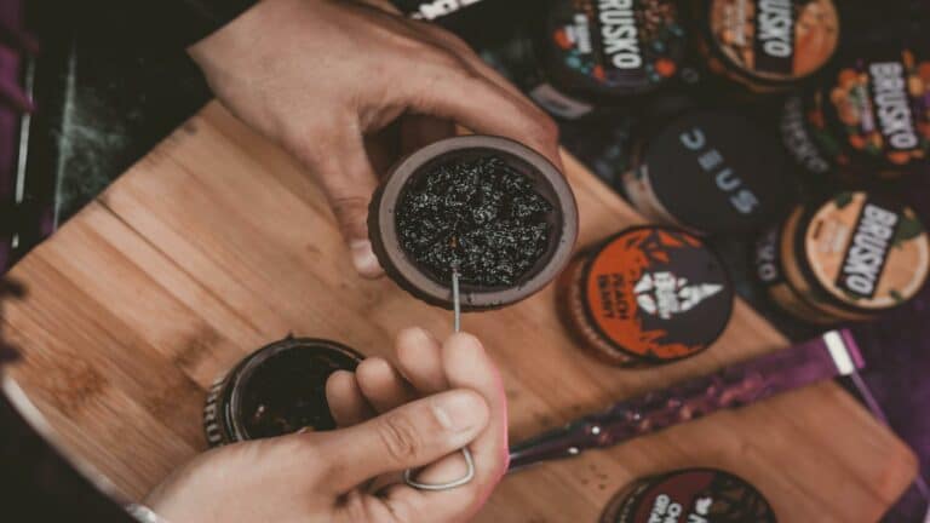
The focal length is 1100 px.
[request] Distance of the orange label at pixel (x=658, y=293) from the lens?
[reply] Close to 0.520 meters.
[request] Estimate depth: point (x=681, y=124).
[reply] 0.607 meters from the camera.
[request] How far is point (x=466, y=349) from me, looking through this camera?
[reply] Roughly 0.395 meters from the viewpoint.
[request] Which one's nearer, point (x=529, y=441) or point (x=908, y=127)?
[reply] Closer: point (x=529, y=441)
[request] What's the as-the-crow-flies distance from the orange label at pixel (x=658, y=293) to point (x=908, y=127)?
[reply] About 0.204 meters apart.
